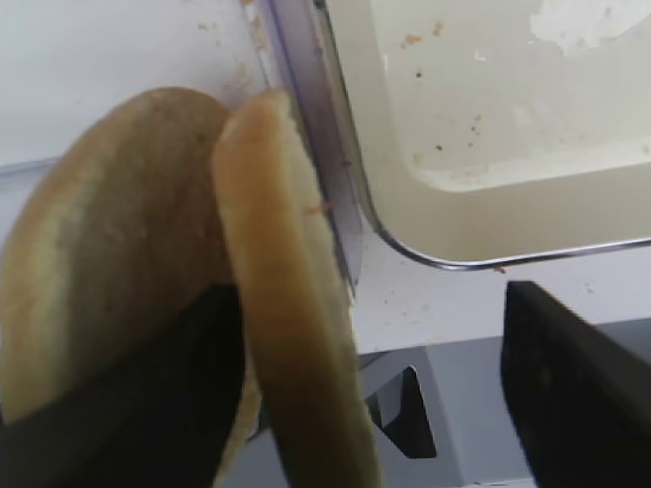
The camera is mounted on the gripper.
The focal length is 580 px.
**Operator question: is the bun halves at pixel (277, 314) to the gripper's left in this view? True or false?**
true

